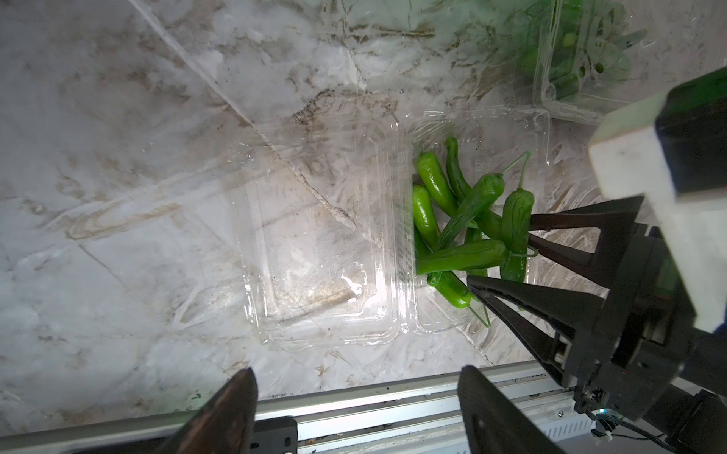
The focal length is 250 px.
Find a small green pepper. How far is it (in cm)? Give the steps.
Location: (481, 254)
Opposite edges: (416, 263), (507, 250)
Apparent size = sqrt((507 - 416)**2 + (263 - 250)**2) = 92 px
Real size ~ 7.4 cm
Depth = focal length * real size / apparent size = 250 * 7.4 / 92 = 20.1 cm
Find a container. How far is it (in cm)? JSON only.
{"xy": [496, 133], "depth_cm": 26.6}
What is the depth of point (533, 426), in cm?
6.5
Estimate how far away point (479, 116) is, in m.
0.257
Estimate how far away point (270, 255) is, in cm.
22.7
